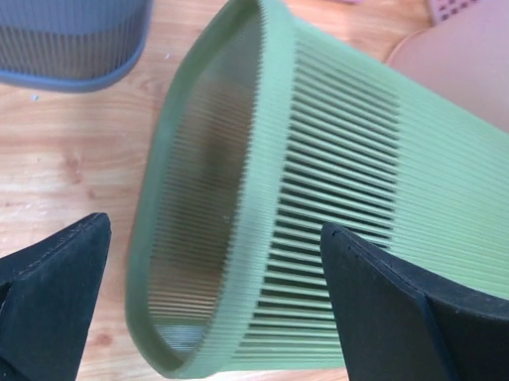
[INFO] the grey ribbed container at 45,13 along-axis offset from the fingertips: 18.2 cm.
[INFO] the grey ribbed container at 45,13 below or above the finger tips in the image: Above.
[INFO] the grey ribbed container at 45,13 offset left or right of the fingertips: Left 12.5 cm.
